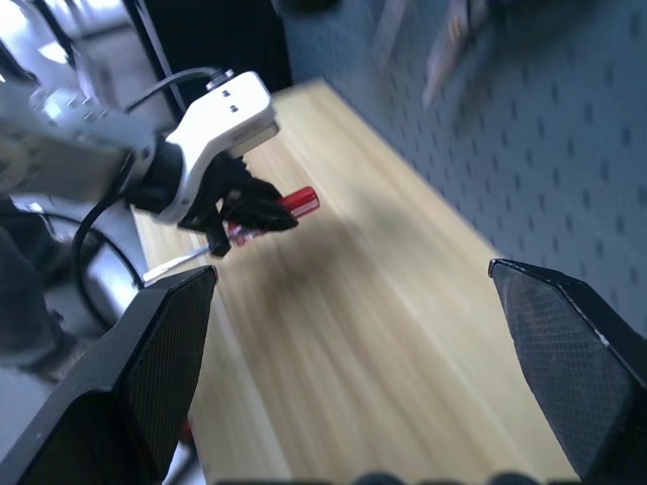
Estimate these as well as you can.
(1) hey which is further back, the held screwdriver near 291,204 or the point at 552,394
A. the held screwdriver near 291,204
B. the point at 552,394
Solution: A
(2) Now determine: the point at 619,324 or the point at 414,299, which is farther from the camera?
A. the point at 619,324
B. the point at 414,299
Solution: B
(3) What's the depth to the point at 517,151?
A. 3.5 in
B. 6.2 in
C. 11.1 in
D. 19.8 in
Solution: C
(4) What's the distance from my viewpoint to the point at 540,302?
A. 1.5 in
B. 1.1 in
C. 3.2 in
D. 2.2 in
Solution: C
